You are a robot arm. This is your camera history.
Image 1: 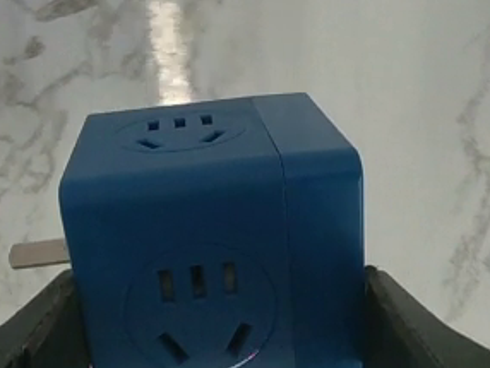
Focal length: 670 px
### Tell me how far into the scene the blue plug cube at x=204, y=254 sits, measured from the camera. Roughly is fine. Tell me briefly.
Depth: 129 millimetres.

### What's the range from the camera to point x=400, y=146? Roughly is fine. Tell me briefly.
Somewhere near 311 millimetres.

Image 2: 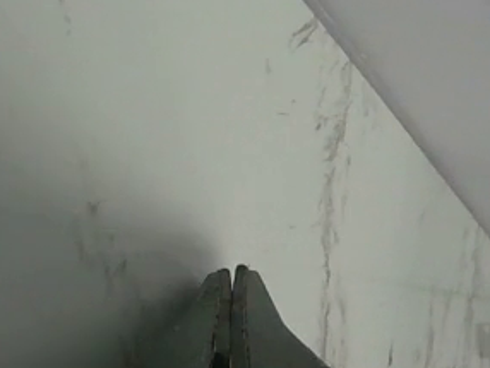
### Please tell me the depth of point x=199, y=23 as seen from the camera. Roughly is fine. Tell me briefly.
About 140 millimetres from the camera.

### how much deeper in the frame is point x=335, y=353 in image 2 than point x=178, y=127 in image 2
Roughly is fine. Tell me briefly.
By about 91 millimetres.

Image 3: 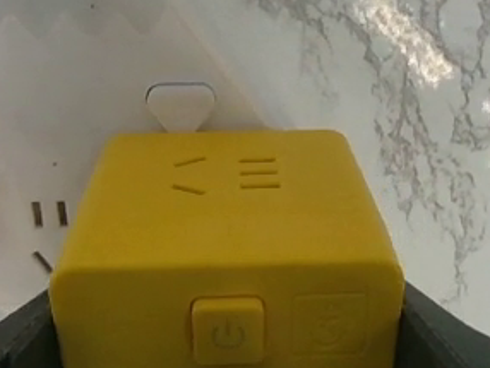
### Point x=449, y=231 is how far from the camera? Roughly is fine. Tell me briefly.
207 millimetres or so.

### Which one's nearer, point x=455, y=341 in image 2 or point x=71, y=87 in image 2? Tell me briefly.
Point x=71, y=87 in image 2, by the look of it.

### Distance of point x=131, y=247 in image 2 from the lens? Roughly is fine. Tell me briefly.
About 128 millimetres from the camera.

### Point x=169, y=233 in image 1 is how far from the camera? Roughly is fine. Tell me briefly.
Estimated at 128 millimetres.

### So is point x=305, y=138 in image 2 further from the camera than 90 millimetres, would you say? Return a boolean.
True

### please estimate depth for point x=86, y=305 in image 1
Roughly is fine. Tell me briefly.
128 millimetres or so.

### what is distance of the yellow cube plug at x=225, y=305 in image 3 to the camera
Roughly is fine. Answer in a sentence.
I'd say 110 millimetres.

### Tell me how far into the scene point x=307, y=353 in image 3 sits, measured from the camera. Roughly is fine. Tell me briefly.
Roughly 115 millimetres from the viewpoint.

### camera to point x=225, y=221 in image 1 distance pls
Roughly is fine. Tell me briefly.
Looks like 128 millimetres.

